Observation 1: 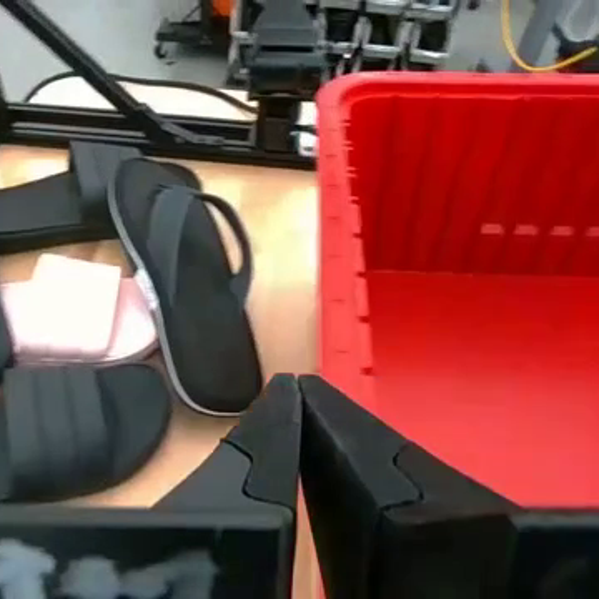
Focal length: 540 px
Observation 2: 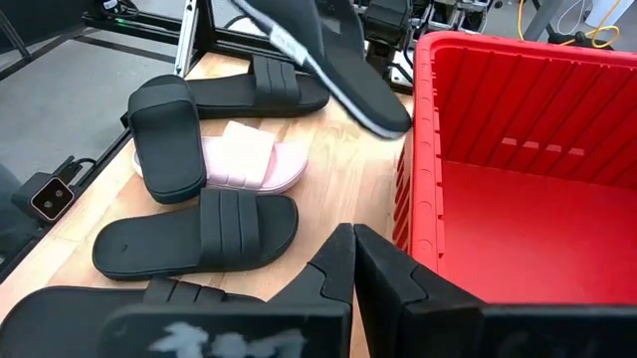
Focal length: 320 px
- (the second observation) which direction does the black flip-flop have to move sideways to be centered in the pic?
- right
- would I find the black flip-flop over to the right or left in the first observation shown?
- left
